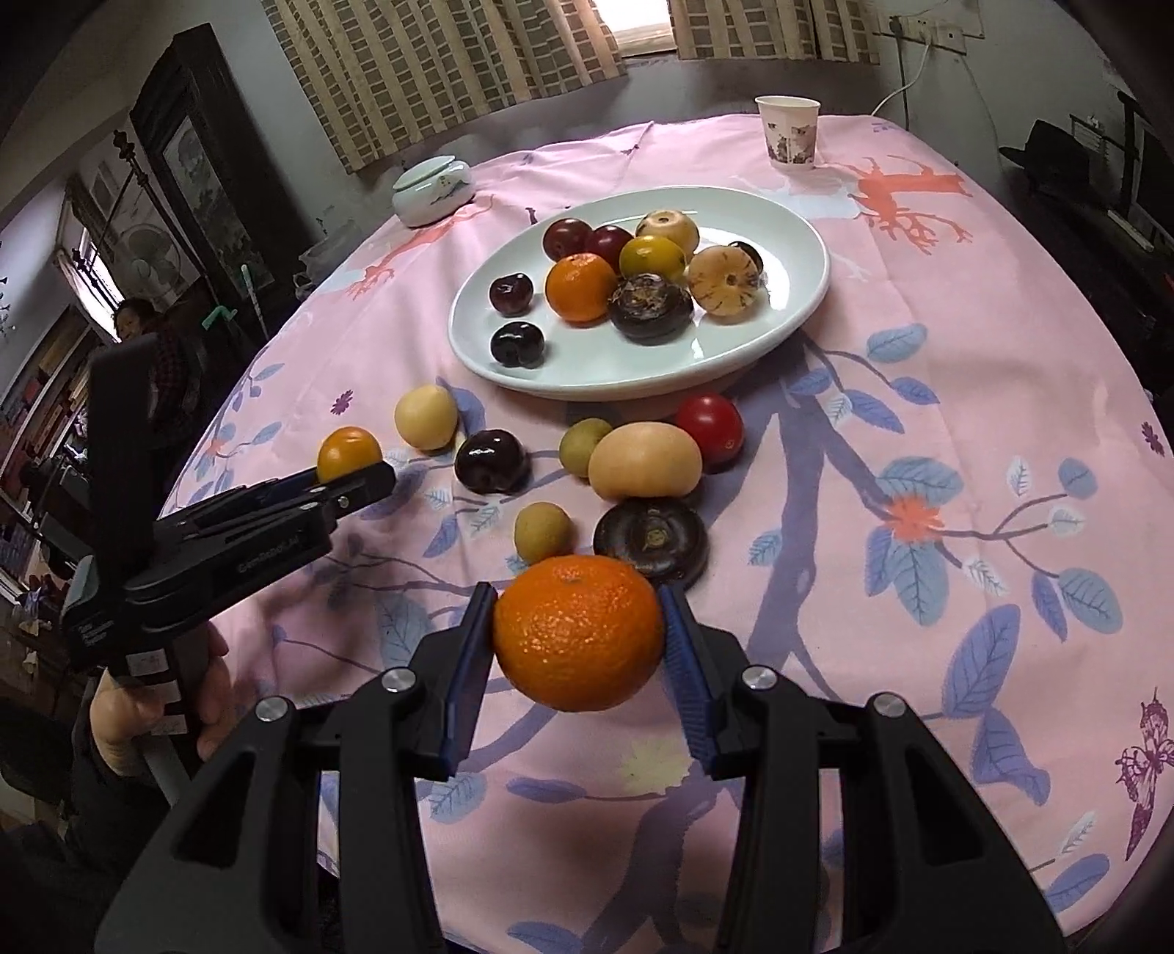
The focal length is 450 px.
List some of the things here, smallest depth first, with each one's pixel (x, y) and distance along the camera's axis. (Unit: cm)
dark brown water chestnut: [665, 541], 16.4 cm
beige oval fruit: [638, 459], 16.8 cm
beige oval fruit: [542, 530], 18.1 cm
red cherry tomato: [716, 425], 18.2 cm
green olive fruit: [578, 444], 20.2 cm
beige oval fruit: [723, 280], 22.1 cm
dark brown water chestnut: [646, 308], 23.5 cm
beige oval fruit: [426, 417], 24.4 cm
yellow cherry tomato: [657, 255], 25.0 cm
white oval plate: [594, 362], 25.3 cm
beige oval fruit: [676, 226], 27.2 cm
paper cup: [789, 122], 31.7 cm
white ceramic jar: [431, 190], 53.9 cm

